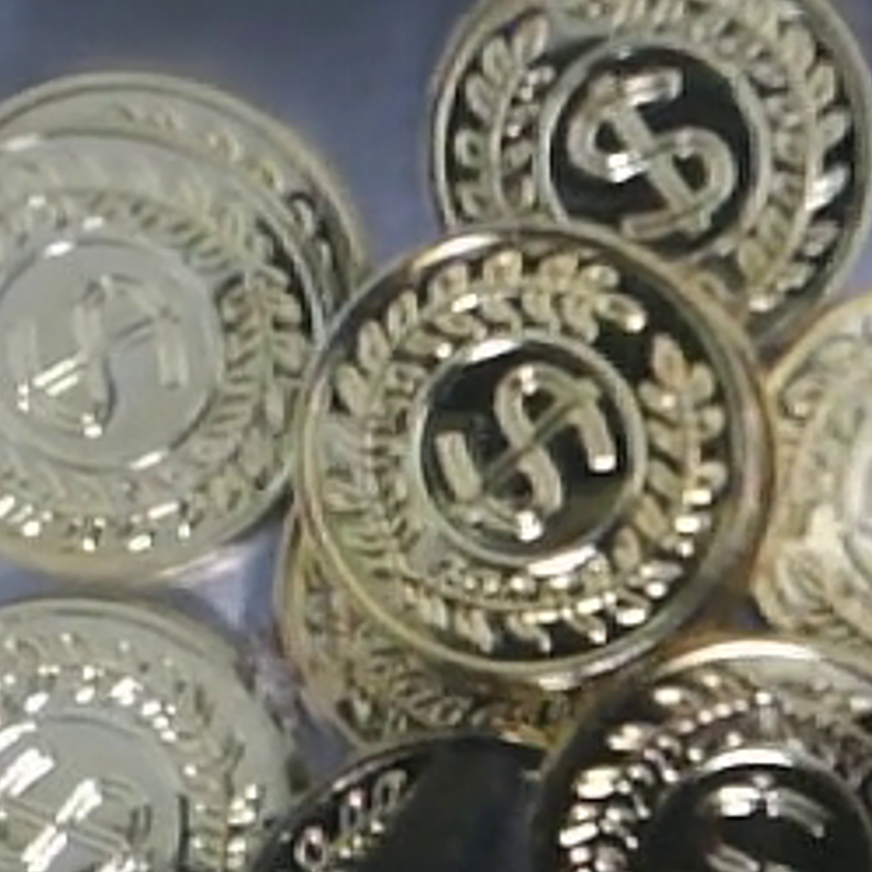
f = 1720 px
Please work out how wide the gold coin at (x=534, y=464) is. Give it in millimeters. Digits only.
33
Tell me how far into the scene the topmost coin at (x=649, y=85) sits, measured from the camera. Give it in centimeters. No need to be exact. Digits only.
13
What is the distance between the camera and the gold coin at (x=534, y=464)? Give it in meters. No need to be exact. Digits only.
0.12
